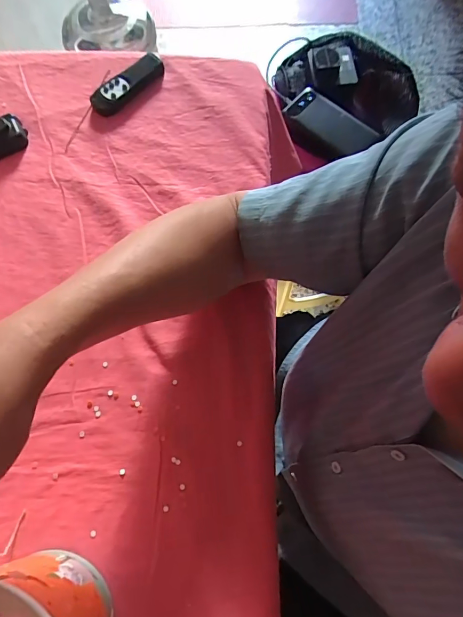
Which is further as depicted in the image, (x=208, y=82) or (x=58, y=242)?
(x=208, y=82)

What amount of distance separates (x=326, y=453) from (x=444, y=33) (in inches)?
81.38

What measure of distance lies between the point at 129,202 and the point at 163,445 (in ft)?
0.971

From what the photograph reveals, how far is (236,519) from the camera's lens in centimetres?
39.3

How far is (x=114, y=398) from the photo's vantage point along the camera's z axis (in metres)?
0.424

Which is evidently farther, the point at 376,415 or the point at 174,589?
the point at 174,589

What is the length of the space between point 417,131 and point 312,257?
0.120m

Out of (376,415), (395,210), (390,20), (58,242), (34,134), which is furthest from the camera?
(390,20)

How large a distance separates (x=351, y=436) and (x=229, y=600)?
193 mm

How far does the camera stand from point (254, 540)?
0.388m

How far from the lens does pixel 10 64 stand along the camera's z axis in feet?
1.849

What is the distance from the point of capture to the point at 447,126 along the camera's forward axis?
0.852 ft

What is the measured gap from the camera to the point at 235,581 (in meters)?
0.375

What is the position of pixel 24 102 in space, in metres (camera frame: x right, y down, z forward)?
(-0.290, -0.290, 0.552)

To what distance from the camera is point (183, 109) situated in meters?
0.545

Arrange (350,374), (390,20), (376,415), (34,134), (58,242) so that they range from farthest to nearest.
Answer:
(390,20) → (34,134) → (58,242) → (350,374) → (376,415)

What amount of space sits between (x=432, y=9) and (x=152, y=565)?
2.311 meters

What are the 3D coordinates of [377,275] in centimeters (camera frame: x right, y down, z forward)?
(11.6, -2.6, 31.1)

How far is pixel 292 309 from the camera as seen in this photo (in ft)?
2.448

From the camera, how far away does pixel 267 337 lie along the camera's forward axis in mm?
449

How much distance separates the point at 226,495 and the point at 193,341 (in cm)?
16.2

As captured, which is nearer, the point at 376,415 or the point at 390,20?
the point at 376,415

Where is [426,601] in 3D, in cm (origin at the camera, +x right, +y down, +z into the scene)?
(14.3, 21.6, 29.0)
